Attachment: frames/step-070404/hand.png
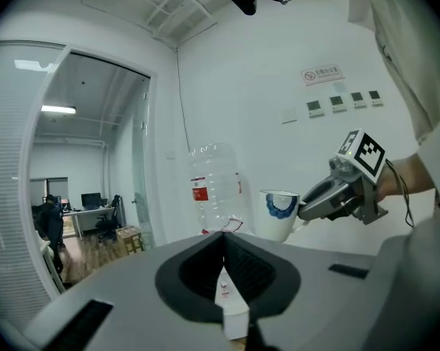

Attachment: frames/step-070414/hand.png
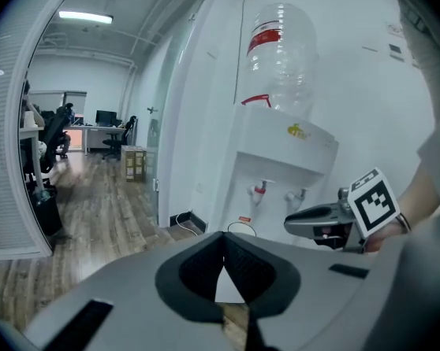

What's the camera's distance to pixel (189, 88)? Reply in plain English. Pixel (189, 88) sits 68.6 centimeters from the camera.
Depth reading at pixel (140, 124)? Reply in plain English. Relative to the camera, pixel (140, 124) sits at a depth of 216.2 centimeters.
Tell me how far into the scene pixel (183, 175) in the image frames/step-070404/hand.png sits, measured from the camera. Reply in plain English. Pixel (183, 175) in the image frames/step-070404/hand.png appears at a camera distance of 105.1 centimeters.
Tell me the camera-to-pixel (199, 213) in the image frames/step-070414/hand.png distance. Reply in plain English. The distance between the lens and pixel (199, 213) in the image frames/step-070414/hand.png is 99.1 centimeters.
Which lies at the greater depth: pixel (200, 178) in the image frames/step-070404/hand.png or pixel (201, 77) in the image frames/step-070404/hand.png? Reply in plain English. As for pixel (200, 178) in the image frames/step-070404/hand.png and pixel (201, 77) in the image frames/step-070404/hand.png, the farther away is pixel (201, 77) in the image frames/step-070404/hand.png.
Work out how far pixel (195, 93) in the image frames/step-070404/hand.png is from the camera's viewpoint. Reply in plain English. Measured from the camera, pixel (195, 93) in the image frames/step-070404/hand.png is 95.1 centimeters away.
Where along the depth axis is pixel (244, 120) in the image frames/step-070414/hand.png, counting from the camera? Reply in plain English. Pixel (244, 120) in the image frames/step-070414/hand.png sits 22.3 centimeters from the camera.
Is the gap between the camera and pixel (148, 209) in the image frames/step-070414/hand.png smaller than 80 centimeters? No
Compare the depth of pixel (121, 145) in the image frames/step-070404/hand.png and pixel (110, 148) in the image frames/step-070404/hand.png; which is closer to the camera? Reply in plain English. Weighing pixel (121, 145) in the image frames/step-070404/hand.png against pixel (110, 148) in the image frames/step-070404/hand.png for camera distance, the nearer is pixel (121, 145) in the image frames/step-070404/hand.png.
